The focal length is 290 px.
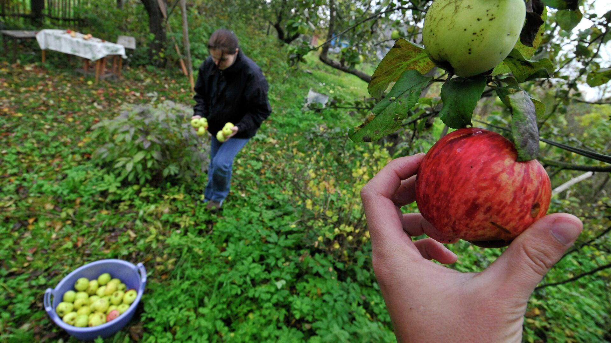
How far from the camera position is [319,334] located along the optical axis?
1980 millimetres

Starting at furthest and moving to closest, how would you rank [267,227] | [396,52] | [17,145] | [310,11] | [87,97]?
[87,97] → [17,145] → [267,227] → [310,11] → [396,52]

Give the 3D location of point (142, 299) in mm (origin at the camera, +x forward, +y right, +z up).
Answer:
(2326, -1296, -1016)

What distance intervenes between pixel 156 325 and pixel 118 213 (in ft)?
5.05

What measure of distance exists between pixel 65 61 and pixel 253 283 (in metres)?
7.17

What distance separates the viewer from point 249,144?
4.97 meters

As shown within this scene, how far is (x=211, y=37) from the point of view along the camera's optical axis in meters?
2.72

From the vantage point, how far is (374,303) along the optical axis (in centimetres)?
244

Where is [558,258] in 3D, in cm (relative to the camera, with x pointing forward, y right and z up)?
(54, 47, -16)

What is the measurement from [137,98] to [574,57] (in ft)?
21.3

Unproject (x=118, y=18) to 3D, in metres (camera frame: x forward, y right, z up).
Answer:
(8.41, -5.37, 4.40)

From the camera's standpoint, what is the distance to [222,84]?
291cm

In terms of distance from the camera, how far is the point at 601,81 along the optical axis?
1.25 metres

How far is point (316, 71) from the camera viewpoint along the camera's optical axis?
1168 centimetres

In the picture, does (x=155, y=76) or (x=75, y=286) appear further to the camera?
(x=155, y=76)

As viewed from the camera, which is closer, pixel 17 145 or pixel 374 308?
pixel 374 308

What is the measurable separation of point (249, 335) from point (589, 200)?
19.4 ft

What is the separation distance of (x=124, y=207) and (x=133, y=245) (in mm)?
594

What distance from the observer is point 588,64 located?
5.82 ft

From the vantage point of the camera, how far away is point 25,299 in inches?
88.7

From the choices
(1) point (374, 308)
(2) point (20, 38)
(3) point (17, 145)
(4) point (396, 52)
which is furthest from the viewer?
(2) point (20, 38)

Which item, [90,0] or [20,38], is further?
[90,0]

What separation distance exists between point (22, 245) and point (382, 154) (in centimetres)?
330
